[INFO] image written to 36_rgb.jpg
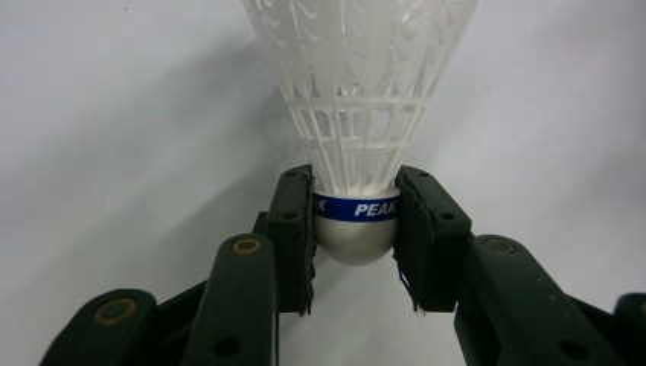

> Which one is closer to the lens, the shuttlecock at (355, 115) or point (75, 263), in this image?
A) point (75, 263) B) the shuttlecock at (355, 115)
B) the shuttlecock at (355, 115)
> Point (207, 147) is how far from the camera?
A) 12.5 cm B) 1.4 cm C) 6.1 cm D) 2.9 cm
A) 12.5 cm
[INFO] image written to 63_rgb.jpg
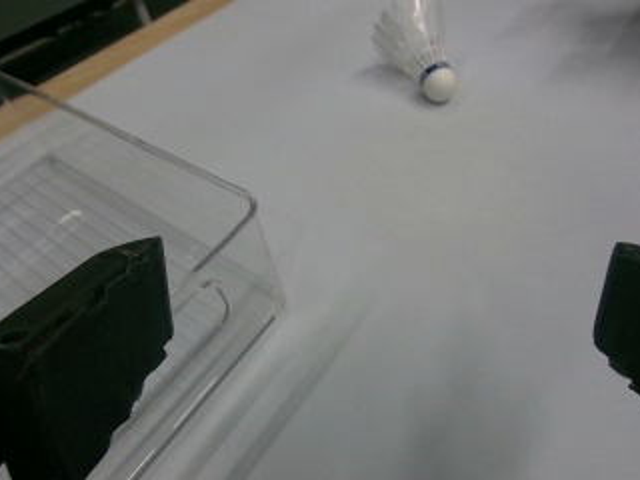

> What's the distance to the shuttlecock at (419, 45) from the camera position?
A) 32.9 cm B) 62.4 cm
A) 32.9 cm
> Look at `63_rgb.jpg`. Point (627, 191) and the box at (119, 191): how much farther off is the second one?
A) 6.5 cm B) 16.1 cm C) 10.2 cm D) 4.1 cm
D) 4.1 cm
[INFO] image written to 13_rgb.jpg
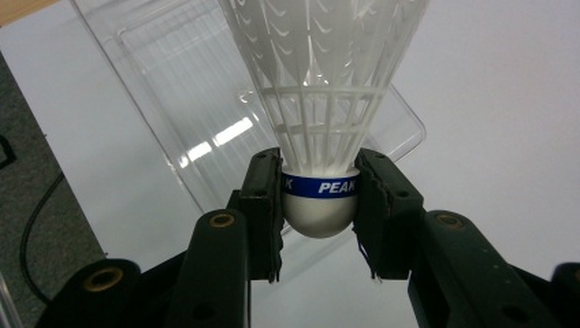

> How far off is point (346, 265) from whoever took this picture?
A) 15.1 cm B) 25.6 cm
B) 25.6 cm
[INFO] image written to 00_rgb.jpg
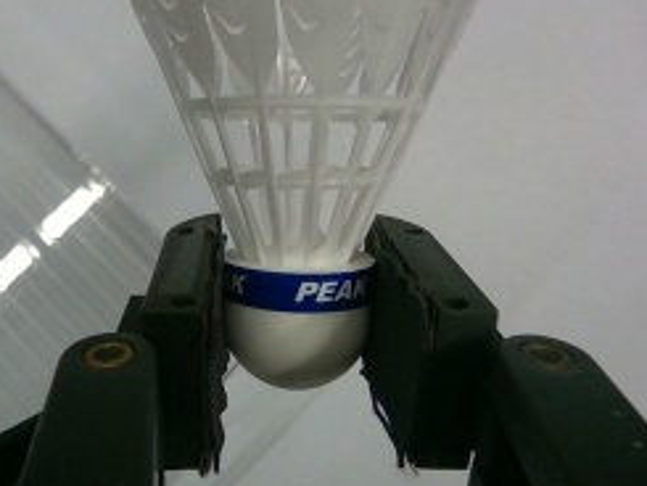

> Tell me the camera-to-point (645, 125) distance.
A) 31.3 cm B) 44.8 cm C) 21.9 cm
A) 31.3 cm
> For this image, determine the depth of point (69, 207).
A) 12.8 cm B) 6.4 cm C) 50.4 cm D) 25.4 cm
D) 25.4 cm
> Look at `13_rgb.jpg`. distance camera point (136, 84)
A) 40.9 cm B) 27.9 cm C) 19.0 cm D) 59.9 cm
B) 27.9 cm
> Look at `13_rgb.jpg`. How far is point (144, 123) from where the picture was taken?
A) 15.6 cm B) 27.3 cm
B) 27.3 cm
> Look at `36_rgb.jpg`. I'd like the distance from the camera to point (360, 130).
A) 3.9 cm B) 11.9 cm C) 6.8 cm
C) 6.8 cm
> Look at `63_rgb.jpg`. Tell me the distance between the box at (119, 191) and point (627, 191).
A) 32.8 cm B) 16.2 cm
A) 32.8 cm
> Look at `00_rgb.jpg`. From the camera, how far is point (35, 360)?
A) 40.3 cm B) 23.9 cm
B) 23.9 cm
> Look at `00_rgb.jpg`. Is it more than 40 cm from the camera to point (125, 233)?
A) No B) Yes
A) No
